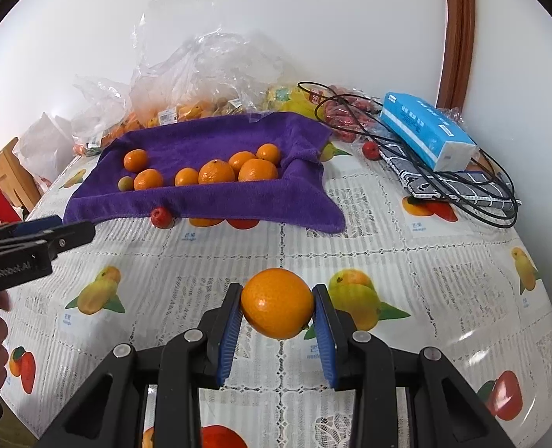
[request] What's the camera's distance to the blue tissue box @ (425, 128)?
A) 21.8 inches
B) 10.8 inches
[reply] B
[request] How far away from the viewer does the purple towel @ (211, 140) sit?
A) 2.1 inches
B) 4.0 inches
C) 7.9 inches
D) 15.3 inches
[reply] D
[request] quick check: the spot at (465, 128) or the spot at (303, 264) closer to cam?
A) the spot at (465, 128)
B) the spot at (303, 264)
[reply] B
[request] The small red fruit @ (162, 216) is how far from the camera?
A) 9.6 inches
B) 15.1 inches
C) 6.1 inches
D) 23.6 inches
[reply] A
[request] The spot at (84, 324) or the spot at (103, 71): which one is nearer the camera?
A) the spot at (103, 71)
B) the spot at (84, 324)
[reply] B
[request] Is the spot at (180, 167) nearer to the camera than the spot at (302, 385), or the other way round?
A) the spot at (302, 385)
B) the spot at (180, 167)
[reply] A
[request] From the spot at (84, 324), how far is the blue tissue box @ (425, 128)?
A) 18.7 inches
B) 26.8 inches
C) 38.2 inches
D) 13.1 inches
[reply] A
[request] Distance of the spot at (346, 305) from camera < 3 inches?
A) Yes
B) No
[reply] B
